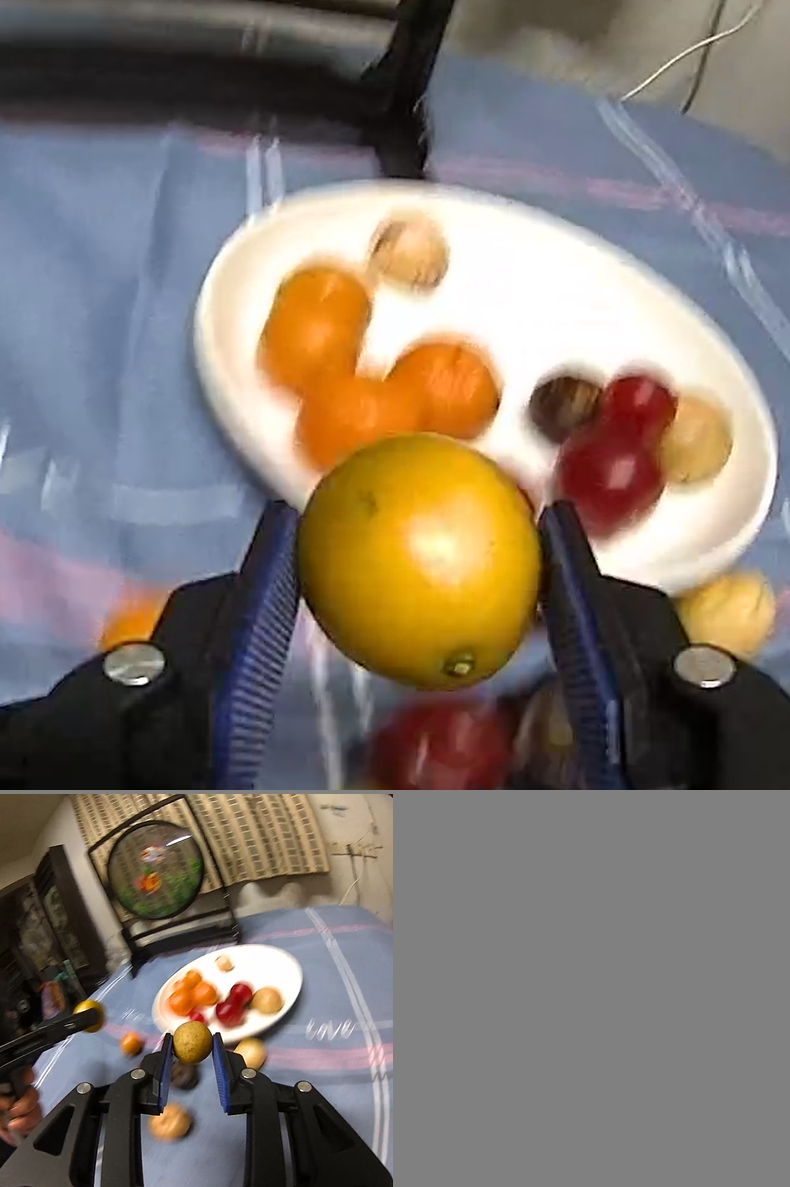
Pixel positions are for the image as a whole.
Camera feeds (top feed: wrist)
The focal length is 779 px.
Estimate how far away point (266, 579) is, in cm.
9.7
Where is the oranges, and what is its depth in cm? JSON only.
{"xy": [373, 385], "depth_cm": 26.4}
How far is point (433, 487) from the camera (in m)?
0.11
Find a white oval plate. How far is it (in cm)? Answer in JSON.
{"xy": [227, 328], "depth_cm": 29.8}
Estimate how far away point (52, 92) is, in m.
0.41
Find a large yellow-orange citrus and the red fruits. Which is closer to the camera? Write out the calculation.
Large yellow-orange citrus: pixel (420, 578), depth ≈ 10.4 cm
Red fruits: pixel (613, 461), depth ≈ 26.9 cm
Compare the depths: 10.4 < 26.9
Answer: large yellow-orange citrus
